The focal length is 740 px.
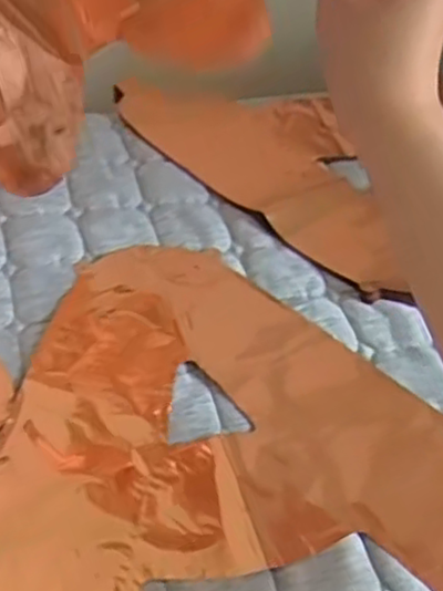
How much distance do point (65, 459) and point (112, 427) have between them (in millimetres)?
41

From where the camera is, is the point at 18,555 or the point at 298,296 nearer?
the point at 18,555

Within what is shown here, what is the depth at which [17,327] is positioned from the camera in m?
0.555

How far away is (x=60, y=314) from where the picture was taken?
0.566 meters

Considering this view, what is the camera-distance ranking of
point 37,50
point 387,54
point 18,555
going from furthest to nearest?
1. point 37,50
2. point 18,555
3. point 387,54

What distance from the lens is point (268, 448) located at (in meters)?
0.506

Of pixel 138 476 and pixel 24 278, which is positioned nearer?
pixel 138 476

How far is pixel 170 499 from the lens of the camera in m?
0.463

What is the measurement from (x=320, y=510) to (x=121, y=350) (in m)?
0.184

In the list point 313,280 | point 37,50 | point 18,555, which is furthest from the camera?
point 313,280

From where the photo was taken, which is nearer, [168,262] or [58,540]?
[58,540]

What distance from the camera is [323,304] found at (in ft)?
2.018

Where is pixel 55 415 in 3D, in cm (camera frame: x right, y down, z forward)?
(-11.3, 8.3, 49.5)

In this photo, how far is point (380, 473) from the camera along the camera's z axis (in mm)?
527

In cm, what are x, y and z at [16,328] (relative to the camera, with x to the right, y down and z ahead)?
(-15.7, 2.5, 55.4)

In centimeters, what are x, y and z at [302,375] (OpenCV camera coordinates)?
(6.0, 6.1, 55.4)

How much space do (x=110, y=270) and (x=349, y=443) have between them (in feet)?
0.770

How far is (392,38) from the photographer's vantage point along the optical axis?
377 mm

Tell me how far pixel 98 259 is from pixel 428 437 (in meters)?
0.294

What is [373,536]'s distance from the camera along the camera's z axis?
1.548ft

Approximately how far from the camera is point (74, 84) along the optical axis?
58.0cm

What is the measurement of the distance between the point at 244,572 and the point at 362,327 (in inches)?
9.39
